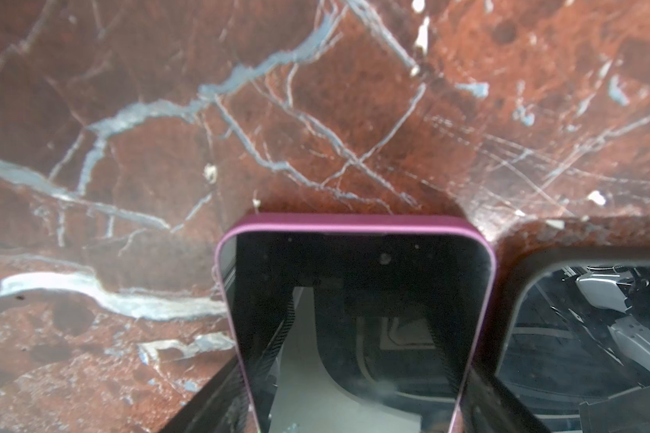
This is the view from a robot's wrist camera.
Input: Across and up/down, how far is the purple-cased phone at (354, 301) from where the TCP is pointing? Reply in plain English.
Output: Shift it 0.1 centimetres right and 3.3 centimetres up.
